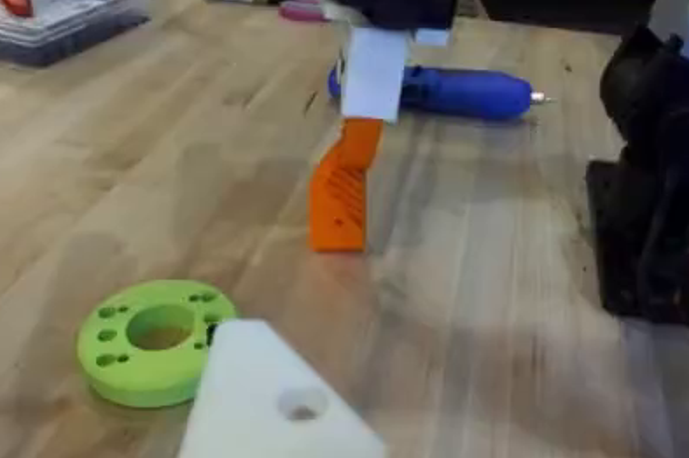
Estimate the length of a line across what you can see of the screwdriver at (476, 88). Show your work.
True size ≈ 4.5 cm
Edges: (472, 116), (479, 71)
Apparent size = √((479 - 472)² + (116 - 71)²) = 46 px
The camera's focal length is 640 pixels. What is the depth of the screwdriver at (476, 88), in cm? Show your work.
Distance from the camera = focal length × true size / apparent size = 640 × 4.5 / 46 = 62.6 cm
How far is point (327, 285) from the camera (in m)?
0.43
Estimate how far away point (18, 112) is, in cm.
59.8
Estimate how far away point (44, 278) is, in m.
0.42
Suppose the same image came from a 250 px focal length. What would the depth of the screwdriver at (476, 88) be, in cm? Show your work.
Distance from the camera = focal length × true size / apparent size = 250 × 4.5 / 46 = 24.5 cm
